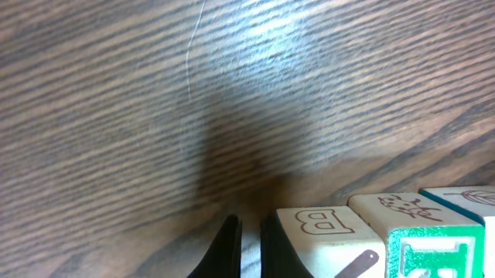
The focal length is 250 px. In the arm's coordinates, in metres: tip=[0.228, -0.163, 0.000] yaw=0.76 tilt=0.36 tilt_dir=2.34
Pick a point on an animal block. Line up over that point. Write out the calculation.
Animal block: pixel (434, 239)
Where the gripper would land: (246, 217)
Error right in the picture ~ 0.057 m
Error up in the picture ~ 0.006 m (measured in the arm's xy plane; from this camera angle, the point appears below the landing spot)
Picture right, in the arm's axes = (cos(yaw), sin(yaw)) = (cos(0.76), sin(0.76)) = (0.725, 0.689)
Picture up, in the arm's axes = (-sin(yaw), cos(yaw)) = (-0.689, 0.725)
Move = error right * picture right + error up * picture up = 0.057 * (0.725, 0.689) + 0.006 * (-0.689, 0.725) = (0.037, 0.044) m
New position = tip + move = (0.228, -0.163) + (0.037, 0.044) = (0.265, -0.119) m
Distance to move = sqrt(0.037**2 + 0.044**2) = 0.057 m
Lined up to begin with (within 0.02 m)? 0.057 >= 0.02, so no
